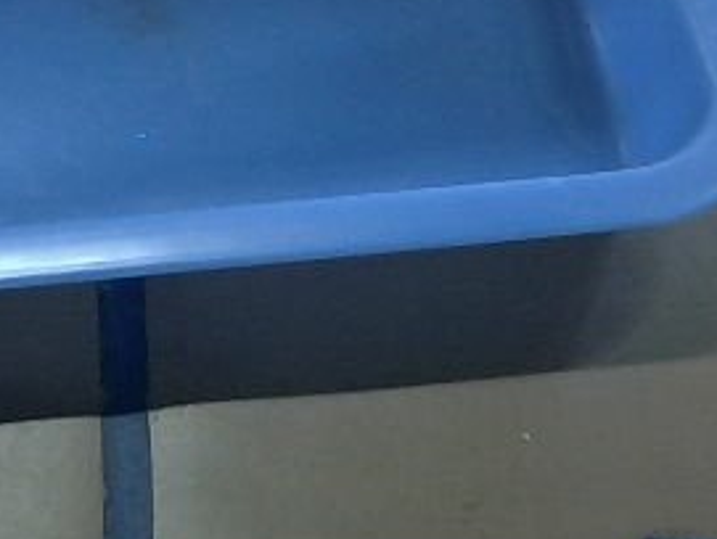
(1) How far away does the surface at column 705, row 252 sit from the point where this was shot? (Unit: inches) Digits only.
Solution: 11.0
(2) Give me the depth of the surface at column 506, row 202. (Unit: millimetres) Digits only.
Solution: 244
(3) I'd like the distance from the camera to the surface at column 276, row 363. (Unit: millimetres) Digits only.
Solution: 259
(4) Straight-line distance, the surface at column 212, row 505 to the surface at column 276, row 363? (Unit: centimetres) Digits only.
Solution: 3.4
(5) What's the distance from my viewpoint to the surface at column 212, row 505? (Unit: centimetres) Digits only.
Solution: 24.2
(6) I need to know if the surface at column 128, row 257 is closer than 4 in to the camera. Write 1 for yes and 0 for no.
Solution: 0
